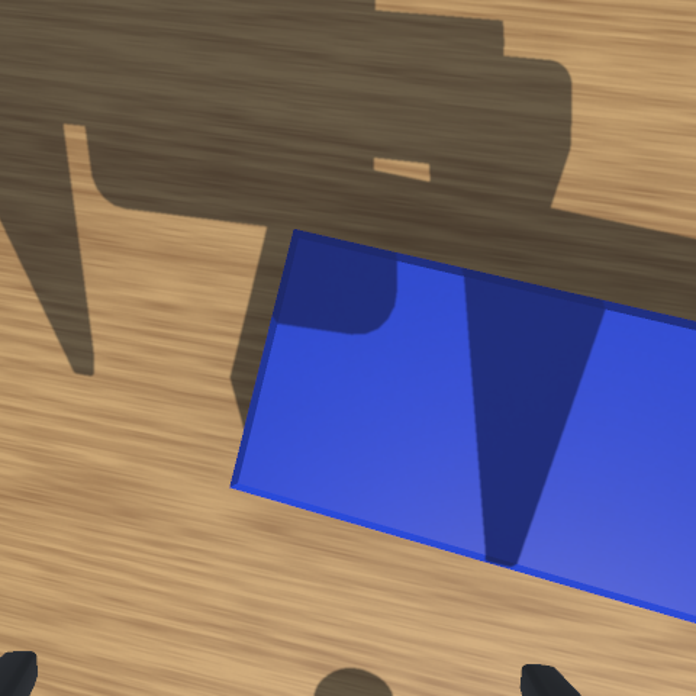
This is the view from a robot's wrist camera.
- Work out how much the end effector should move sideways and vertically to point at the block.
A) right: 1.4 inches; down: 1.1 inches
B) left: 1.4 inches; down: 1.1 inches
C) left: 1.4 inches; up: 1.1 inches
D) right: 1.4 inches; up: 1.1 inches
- D)
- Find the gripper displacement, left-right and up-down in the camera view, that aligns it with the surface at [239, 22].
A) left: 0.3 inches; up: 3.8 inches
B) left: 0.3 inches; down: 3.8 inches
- A)
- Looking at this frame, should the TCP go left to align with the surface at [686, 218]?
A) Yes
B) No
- B)
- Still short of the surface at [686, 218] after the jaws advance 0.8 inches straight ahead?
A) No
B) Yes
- B)
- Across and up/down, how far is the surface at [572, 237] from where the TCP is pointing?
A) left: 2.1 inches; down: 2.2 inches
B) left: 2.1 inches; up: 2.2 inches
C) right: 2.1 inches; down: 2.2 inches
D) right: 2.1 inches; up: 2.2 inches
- D)
